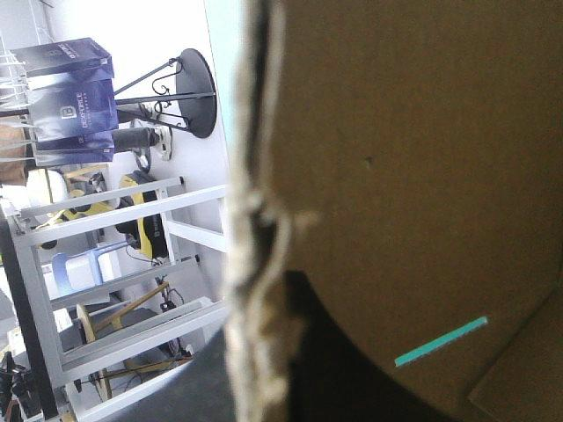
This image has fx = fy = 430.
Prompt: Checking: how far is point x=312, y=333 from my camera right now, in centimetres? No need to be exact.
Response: 8 cm.

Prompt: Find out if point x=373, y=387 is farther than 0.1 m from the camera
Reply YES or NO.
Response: NO.

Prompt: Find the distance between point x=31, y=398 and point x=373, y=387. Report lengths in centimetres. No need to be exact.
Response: 312 cm.

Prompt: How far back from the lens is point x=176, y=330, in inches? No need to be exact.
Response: 107 in.

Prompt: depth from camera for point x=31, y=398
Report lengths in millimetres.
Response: 2555 mm.

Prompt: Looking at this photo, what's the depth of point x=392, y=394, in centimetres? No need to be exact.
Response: 7 cm.

